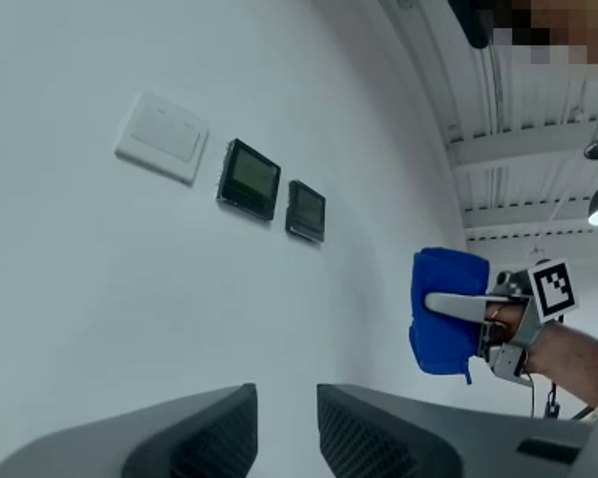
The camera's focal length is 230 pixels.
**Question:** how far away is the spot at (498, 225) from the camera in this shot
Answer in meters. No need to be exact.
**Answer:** 3.18 meters

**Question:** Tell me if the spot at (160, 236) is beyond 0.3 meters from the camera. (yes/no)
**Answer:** no

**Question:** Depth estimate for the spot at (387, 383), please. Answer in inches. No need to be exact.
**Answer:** 22 inches

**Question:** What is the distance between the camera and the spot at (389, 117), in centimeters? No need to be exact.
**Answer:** 88 centimeters

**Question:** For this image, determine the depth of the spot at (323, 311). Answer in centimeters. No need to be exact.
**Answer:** 39 centimeters

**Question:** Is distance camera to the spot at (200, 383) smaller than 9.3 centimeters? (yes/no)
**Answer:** no

